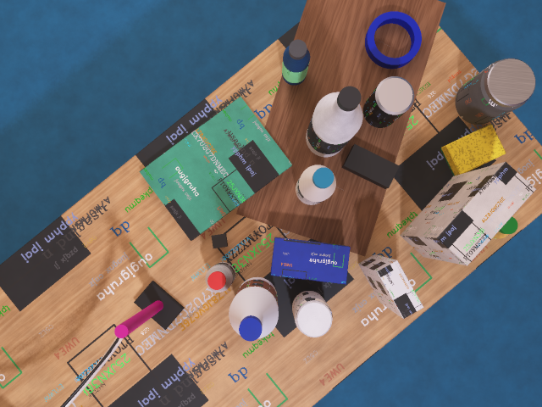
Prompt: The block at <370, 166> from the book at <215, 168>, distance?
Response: 28.9cm

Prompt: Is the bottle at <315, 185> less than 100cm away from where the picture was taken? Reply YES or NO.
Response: YES

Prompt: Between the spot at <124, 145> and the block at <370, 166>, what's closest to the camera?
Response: The block at <370, 166>

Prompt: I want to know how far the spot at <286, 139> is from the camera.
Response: 97.0cm

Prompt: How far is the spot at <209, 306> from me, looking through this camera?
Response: 95.6cm

